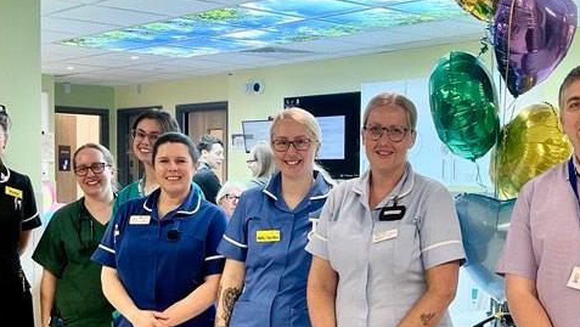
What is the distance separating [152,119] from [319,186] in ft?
3.24

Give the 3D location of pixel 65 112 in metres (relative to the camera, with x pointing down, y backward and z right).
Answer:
(-0.65, -11.20, -2.87)

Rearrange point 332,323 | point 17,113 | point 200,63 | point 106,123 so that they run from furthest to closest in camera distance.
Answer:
point 106,123
point 200,63
point 17,113
point 332,323

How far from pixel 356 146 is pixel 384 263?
5.83m

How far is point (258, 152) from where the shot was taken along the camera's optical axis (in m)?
4.40

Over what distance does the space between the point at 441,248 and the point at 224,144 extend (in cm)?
780

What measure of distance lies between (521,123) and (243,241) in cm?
96

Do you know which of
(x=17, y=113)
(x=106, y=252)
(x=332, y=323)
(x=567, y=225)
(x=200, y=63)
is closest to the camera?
(x=567, y=225)

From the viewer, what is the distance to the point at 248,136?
30.8 feet

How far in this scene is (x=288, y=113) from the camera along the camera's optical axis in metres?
2.63

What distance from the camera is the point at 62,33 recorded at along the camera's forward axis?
22.2ft

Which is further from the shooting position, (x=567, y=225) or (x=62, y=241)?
(x=62, y=241)

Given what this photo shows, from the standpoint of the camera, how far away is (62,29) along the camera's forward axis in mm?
6559

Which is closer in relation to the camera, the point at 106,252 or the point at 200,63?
the point at 106,252

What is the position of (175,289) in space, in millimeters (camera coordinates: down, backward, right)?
(422, -2880, -379)

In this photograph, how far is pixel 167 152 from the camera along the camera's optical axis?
293 centimetres

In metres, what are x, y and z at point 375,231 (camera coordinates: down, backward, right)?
(0.19, -2.37, 0.24)

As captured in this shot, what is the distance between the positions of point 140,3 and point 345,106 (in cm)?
327

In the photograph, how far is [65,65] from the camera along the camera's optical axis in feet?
29.4

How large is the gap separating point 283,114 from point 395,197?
18.3 inches

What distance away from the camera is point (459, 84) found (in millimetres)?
2802

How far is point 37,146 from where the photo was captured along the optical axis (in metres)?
4.39

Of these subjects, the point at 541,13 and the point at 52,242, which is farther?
the point at 52,242
